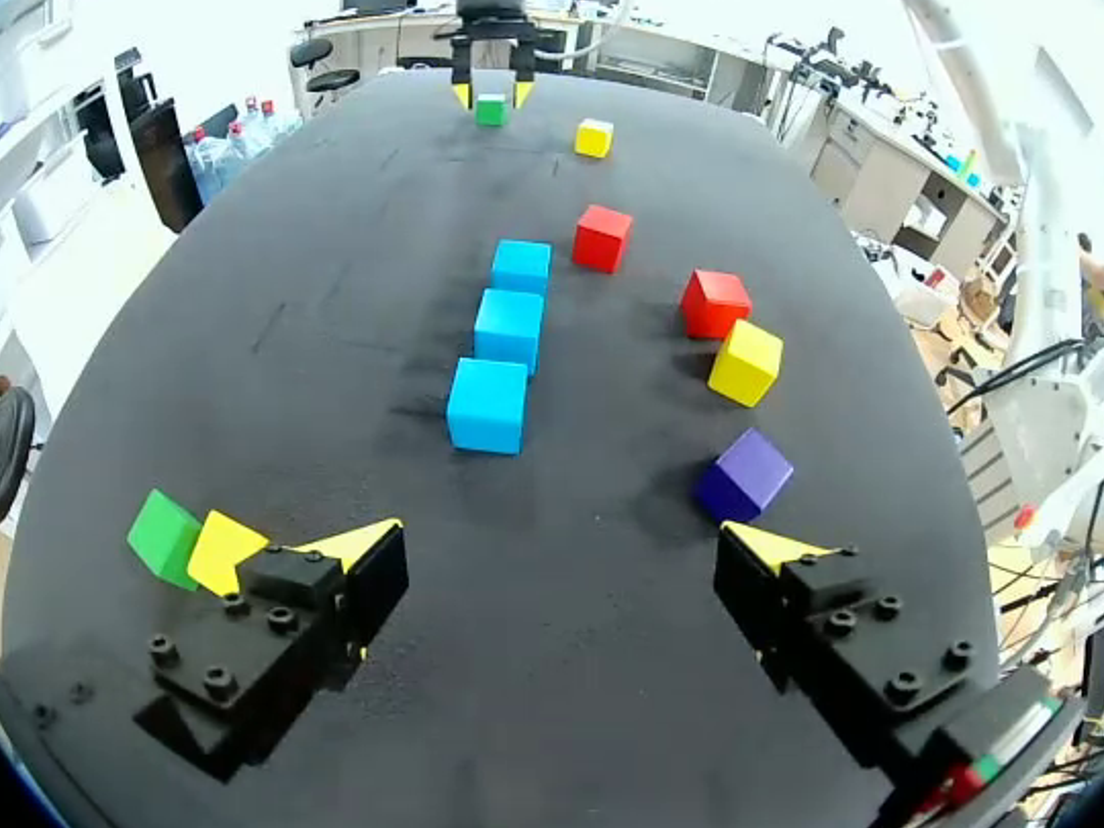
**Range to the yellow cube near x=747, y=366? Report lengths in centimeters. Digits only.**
20.7

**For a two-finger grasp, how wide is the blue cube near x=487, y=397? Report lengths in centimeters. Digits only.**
3.2

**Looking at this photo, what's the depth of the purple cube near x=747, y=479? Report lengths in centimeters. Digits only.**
16.4

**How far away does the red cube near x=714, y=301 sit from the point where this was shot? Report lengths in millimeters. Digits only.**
231

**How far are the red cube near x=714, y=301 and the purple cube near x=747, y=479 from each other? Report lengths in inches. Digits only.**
4.3

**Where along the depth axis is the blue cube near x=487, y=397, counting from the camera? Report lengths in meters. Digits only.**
0.175

